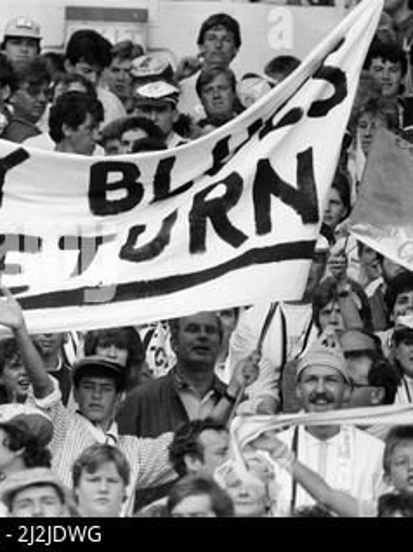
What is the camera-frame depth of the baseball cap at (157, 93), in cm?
2190.6
